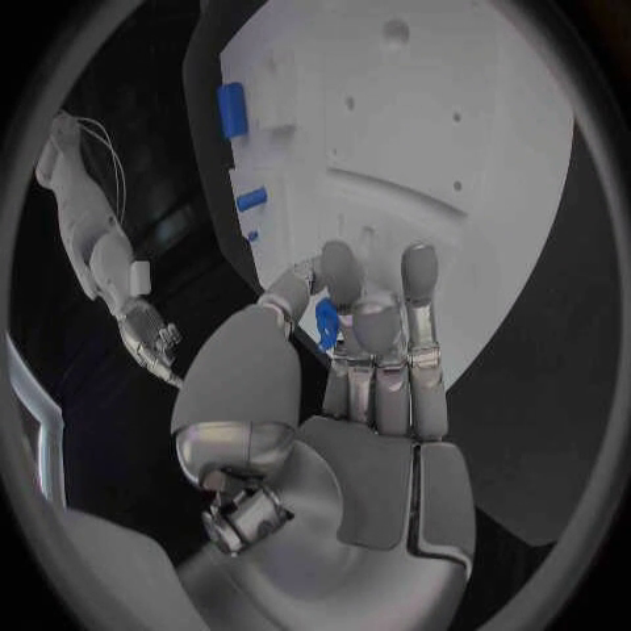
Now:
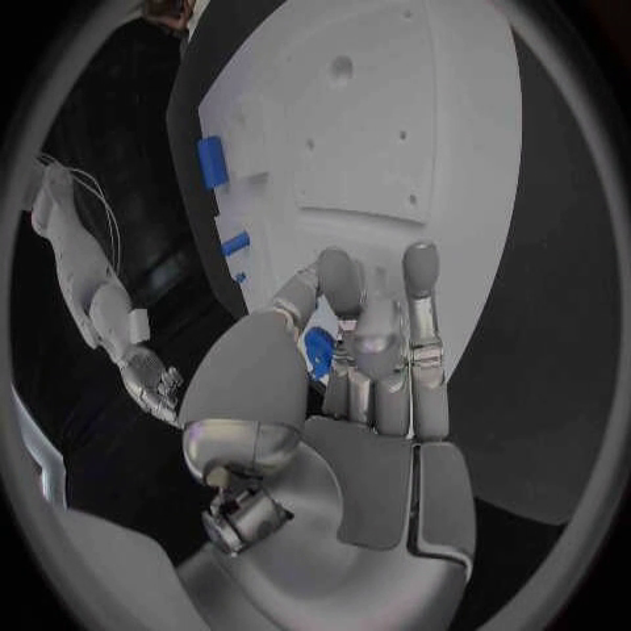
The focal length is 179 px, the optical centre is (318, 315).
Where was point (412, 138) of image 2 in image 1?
[465, 122]
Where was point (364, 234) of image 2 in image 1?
[399, 210]
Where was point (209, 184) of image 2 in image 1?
[226, 134]
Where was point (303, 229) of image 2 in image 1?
[330, 192]
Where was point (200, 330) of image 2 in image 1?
[205, 285]
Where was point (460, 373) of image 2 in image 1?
[472, 373]
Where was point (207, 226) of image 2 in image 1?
[219, 179]
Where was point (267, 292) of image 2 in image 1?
[280, 256]
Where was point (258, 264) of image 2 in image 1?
[274, 224]
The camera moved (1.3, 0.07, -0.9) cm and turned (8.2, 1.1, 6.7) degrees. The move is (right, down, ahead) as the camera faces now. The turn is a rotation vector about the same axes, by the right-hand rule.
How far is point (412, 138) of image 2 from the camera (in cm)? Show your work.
In image 1: (465, 122)
Lens distortion: too large to triangulate
Depth ≈ 7.2 cm
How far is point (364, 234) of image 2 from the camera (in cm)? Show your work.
In image 1: (399, 210)
Lens distortion: too large to triangulate
Depth ≈ 12.3 cm
